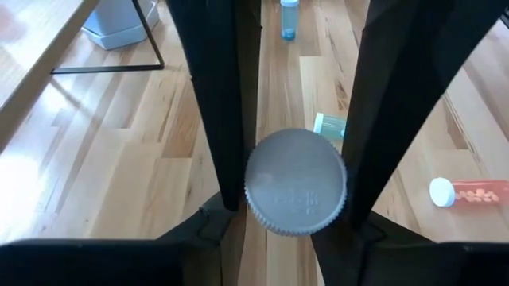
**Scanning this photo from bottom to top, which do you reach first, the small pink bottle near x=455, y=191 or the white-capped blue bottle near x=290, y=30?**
the small pink bottle

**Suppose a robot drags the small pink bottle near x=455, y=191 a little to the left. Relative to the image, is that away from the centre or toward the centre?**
toward the centre

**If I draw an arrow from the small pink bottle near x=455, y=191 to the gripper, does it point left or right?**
left

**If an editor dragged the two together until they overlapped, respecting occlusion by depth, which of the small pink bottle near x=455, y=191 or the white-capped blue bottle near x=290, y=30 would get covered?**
the white-capped blue bottle

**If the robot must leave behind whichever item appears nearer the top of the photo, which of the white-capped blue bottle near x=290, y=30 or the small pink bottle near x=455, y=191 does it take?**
the small pink bottle

